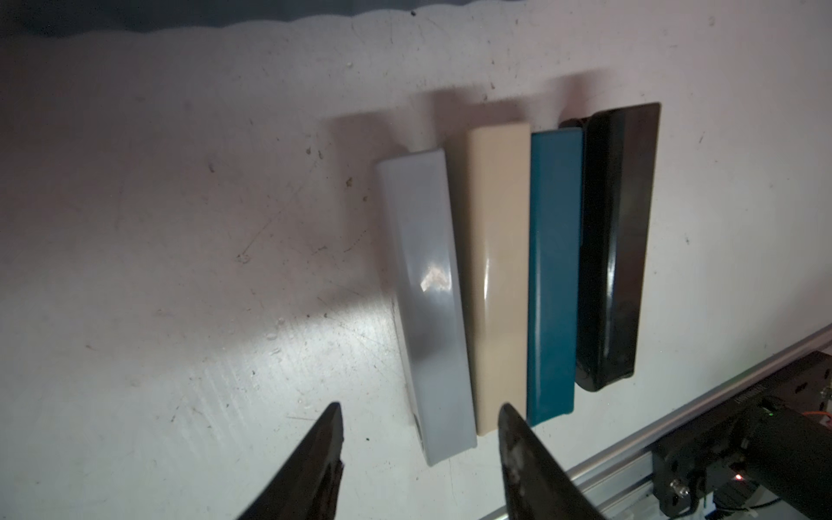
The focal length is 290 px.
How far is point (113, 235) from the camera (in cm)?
11.0
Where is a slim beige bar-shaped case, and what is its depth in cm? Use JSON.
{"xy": [489, 156], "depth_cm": 11.1}
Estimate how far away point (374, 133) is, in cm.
12.6
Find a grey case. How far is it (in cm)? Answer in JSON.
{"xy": [411, 176], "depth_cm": 10.5}
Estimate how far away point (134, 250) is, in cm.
11.3
